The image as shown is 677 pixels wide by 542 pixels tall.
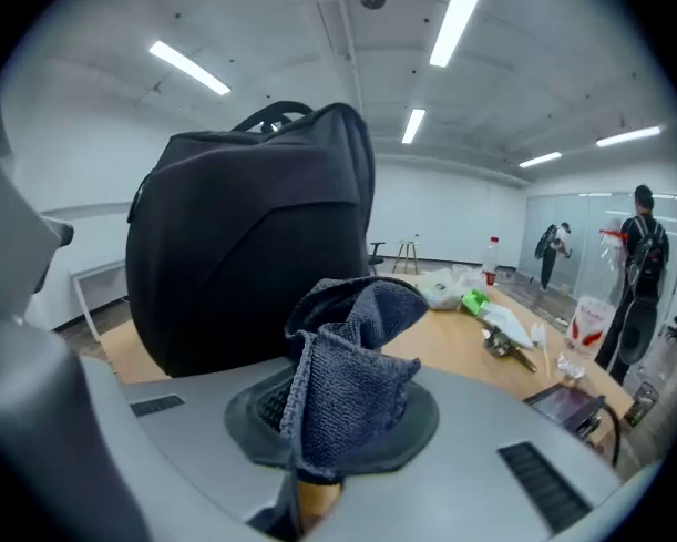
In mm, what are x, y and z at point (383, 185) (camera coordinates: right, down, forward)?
(1199, -2238, 4031)

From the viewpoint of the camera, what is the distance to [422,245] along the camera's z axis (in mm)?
4252

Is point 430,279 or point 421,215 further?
point 421,215

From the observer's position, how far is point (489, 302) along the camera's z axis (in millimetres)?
408

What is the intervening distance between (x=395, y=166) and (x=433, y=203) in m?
1.41

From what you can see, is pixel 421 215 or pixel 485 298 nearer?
pixel 485 298

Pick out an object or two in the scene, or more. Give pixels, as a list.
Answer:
- backpack (250, 241)
- dark grey cloth (350, 362)

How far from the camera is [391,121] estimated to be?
3037 mm

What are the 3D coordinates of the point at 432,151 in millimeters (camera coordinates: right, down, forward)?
(2397, -3012, 3362)

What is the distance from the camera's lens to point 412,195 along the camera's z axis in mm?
3965

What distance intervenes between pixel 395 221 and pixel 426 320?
426.5cm

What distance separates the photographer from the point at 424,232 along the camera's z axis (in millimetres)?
4156

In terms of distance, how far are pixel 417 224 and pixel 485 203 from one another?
86.53 inches

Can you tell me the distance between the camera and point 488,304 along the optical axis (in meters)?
0.39

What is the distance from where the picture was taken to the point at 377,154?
11.974 ft

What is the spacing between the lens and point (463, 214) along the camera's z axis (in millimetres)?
3840

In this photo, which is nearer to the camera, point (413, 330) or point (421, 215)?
point (413, 330)

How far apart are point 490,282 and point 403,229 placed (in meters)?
4.01
